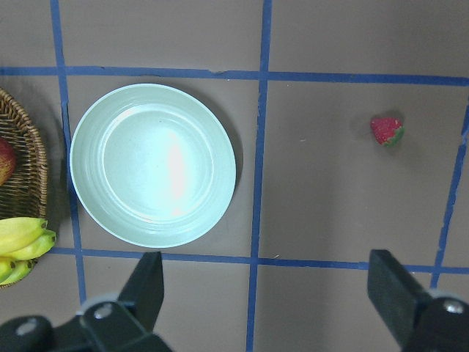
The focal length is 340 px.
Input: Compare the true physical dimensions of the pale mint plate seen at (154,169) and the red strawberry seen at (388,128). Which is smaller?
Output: red strawberry
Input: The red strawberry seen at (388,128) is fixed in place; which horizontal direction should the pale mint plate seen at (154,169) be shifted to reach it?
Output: right
